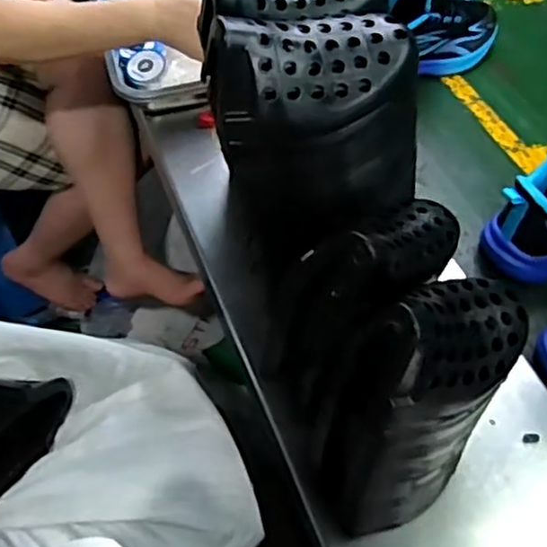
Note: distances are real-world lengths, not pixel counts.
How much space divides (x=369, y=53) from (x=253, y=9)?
0.320ft

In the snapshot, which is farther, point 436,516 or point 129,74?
point 129,74

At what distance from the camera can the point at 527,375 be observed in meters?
0.624

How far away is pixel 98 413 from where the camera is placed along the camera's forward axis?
25.93 inches

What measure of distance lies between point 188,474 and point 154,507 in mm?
35

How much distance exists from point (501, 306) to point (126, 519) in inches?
13.10

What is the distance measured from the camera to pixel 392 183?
579mm

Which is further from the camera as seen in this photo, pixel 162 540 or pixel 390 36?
pixel 162 540

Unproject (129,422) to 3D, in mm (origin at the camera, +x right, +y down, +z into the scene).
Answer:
(-126, 128, 620)

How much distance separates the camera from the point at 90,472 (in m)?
0.595

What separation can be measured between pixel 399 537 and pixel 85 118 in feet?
2.240

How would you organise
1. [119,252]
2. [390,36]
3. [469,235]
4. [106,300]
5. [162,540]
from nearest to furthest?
[390,36], [162,540], [469,235], [119,252], [106,300]

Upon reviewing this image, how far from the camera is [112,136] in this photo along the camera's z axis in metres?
0.973

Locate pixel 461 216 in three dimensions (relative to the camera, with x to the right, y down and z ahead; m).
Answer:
(0.216, -0.067, 0.775)

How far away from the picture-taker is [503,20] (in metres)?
1.005

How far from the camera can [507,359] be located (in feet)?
1.458

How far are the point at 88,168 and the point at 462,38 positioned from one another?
0.561m

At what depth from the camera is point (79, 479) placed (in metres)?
0.595

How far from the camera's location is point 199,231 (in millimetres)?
731

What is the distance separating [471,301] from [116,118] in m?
0.671

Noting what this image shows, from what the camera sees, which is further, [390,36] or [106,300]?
[106,300]

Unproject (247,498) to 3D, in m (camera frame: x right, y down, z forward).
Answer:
(-0.021, 0.179, 0.576)

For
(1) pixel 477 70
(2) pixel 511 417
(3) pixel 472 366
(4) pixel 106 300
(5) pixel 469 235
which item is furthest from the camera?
(4) pixel 106 300
